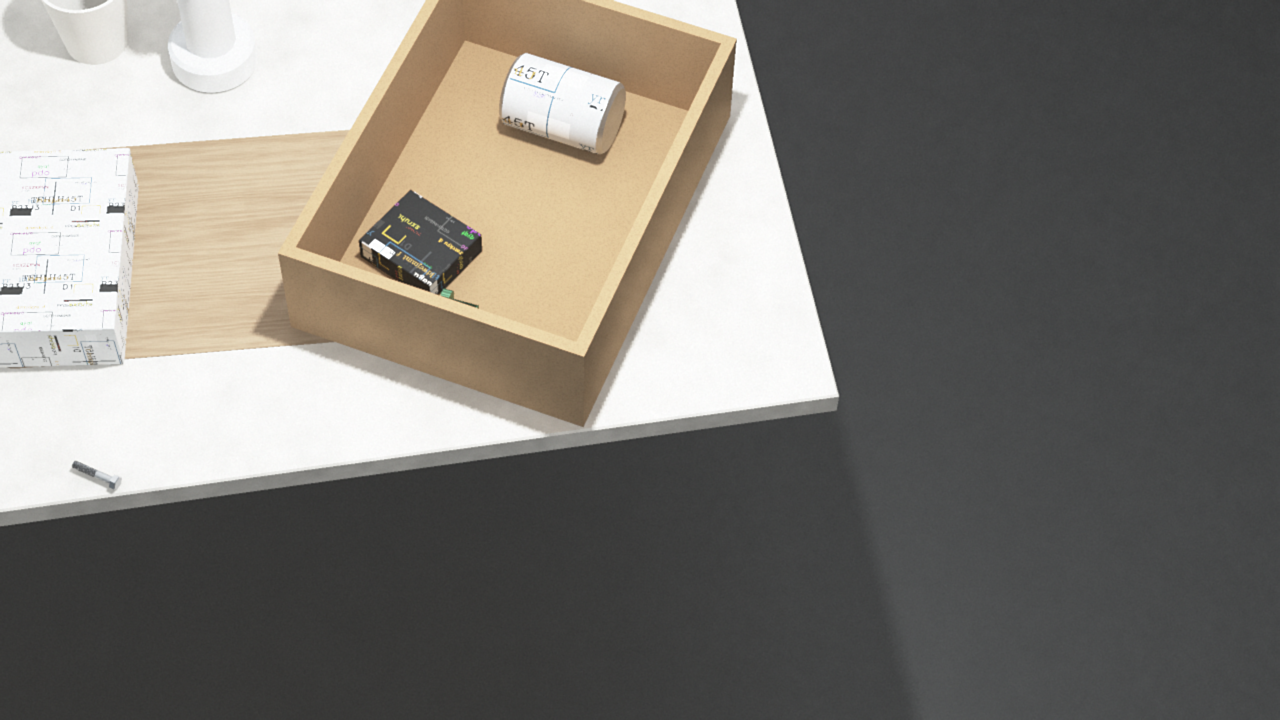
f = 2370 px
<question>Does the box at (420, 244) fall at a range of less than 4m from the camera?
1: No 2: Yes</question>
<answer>2</answer>
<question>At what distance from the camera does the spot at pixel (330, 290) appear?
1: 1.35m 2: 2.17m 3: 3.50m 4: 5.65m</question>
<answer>2</answer>
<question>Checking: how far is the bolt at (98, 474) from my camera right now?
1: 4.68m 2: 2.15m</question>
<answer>2</answer>
